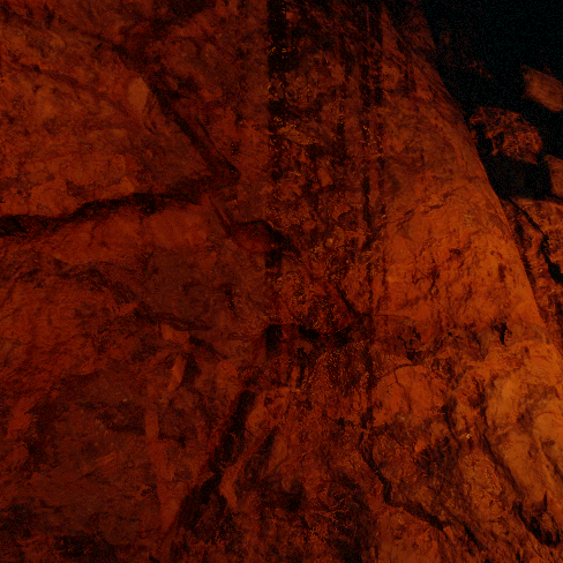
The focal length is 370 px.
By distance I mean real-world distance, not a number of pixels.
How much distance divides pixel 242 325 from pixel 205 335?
0.17m

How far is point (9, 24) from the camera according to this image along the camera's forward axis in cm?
148

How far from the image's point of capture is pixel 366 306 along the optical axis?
72.4 inches

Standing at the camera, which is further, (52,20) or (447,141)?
(447,141)

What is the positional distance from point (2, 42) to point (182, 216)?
1.02m

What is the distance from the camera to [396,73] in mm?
2208

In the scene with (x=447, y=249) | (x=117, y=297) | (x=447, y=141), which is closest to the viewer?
(x=117, y=297)

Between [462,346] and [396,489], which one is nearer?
[396,489]

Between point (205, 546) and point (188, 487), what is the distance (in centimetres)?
22

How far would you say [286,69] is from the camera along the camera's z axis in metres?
1.86

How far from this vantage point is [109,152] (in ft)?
5.12

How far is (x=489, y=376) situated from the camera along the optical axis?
1.85 m

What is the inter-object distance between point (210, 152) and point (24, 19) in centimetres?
95

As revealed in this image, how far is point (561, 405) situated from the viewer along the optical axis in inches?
70.8

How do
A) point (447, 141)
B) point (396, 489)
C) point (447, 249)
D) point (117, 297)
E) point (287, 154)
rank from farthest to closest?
point (447, 141)
point (447, 249)
point (287, 154)
point (396, 489)
point (117, 297)

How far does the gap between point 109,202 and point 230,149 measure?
0.60 meters

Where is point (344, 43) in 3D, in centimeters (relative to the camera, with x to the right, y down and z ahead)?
(36, -138, 205)

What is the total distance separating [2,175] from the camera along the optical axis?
4.68 ft

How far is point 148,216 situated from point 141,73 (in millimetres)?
682

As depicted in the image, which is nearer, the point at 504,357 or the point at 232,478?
the point at 232,478

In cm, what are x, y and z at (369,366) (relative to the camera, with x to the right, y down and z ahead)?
(42, 40, 178)

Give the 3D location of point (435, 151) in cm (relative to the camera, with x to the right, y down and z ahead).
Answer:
(91, -78, 215)

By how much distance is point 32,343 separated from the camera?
1.42 meters
